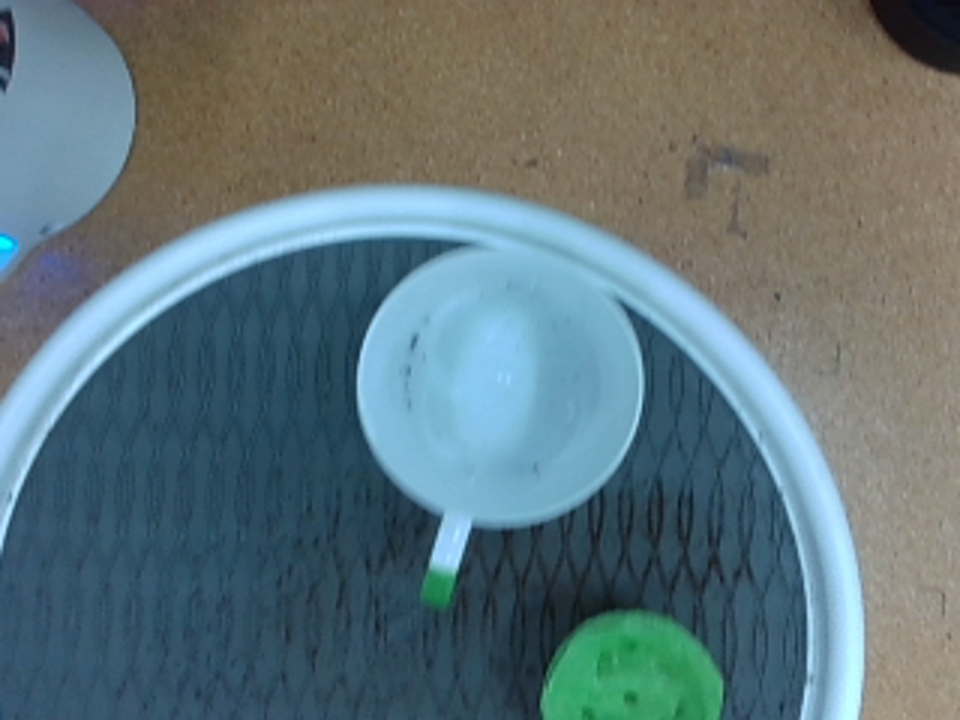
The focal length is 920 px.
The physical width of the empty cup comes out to 7.2 cm.
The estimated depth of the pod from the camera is 27.4 cm.
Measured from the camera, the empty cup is 30.1 cm away.
